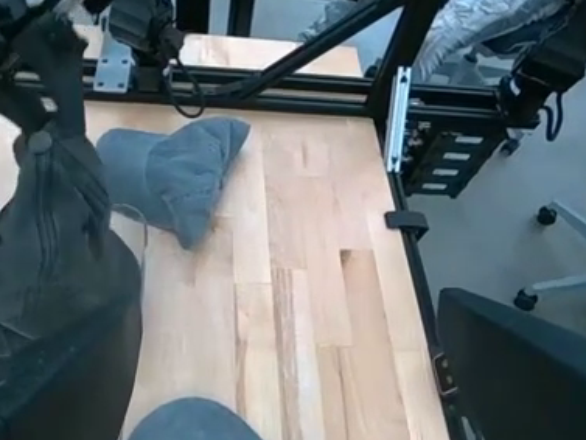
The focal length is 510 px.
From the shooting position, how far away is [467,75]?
1942 mm

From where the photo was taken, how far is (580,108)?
239.0 centimetres

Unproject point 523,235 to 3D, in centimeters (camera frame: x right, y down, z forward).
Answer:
(81.2, 5.5, 189.0)

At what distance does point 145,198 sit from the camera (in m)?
0.63

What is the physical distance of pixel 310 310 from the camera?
24.62 inches

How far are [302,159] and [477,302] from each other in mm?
670

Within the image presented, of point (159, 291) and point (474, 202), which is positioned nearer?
point (159, 291)

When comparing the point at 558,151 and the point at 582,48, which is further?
the point at 558,151

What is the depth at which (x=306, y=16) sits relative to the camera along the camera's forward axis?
2.17 m

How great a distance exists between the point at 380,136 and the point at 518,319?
754 millimetres

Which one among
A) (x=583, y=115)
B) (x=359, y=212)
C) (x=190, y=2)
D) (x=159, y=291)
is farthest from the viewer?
(x=583, y=115)

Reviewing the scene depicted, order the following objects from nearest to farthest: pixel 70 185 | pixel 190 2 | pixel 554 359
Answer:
pixel 554 359, pixel 70 185, pixel 190 2

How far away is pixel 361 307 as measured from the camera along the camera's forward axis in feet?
2.11

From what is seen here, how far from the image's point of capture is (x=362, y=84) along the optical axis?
0.84 m

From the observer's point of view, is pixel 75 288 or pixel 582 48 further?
pixel 582 48

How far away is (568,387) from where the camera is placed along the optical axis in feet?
0.24

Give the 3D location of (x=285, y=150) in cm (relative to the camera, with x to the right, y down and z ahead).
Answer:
(-1.4, -10.5, 76.3)

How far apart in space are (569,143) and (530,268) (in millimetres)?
725

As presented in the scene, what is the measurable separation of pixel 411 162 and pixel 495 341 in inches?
34.26

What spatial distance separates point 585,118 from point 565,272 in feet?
2.90

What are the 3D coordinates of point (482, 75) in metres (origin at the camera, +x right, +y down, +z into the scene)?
(0.689, -0.533, 1.929)

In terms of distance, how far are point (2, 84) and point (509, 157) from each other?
206.6 cm

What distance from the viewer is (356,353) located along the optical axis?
23.92 inches
